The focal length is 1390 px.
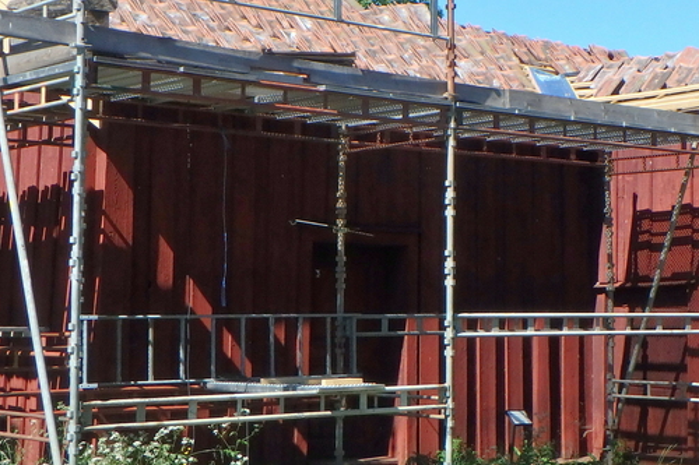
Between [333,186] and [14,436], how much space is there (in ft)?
14.5

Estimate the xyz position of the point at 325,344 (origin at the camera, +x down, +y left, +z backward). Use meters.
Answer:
(1.04, 0.22, -12.89)

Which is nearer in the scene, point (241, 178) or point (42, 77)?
point (42, 77)

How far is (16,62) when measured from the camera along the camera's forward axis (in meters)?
10.5

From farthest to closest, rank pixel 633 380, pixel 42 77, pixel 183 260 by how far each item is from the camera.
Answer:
pixel 633 380, pixel 183 260, pixel 42 77

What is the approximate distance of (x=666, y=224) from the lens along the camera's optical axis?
14169mm

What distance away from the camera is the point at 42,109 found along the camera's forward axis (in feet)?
32.5

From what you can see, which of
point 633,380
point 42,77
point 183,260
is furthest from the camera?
point 633,380

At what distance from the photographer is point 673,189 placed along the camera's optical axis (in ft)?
46.2

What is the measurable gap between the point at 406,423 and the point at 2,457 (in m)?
3.95

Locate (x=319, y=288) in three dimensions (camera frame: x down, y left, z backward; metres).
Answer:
(0.54, 0.28, -13.30)

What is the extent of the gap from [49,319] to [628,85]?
6.80 metres

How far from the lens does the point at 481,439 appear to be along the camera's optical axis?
13.8 meters

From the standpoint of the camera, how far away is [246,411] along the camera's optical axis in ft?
37.6

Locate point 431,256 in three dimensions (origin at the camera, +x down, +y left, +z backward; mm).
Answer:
(239, -825, -13904)

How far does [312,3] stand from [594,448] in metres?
5.84

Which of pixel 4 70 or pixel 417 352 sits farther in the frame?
pixel 417 352

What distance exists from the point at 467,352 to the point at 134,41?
563cm

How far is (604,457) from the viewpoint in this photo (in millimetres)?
14071

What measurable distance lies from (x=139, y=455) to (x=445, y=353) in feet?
9.02

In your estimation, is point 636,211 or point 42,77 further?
point 636,211

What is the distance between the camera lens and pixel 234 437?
11.8 meters

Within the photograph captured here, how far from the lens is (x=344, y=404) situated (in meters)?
12.6
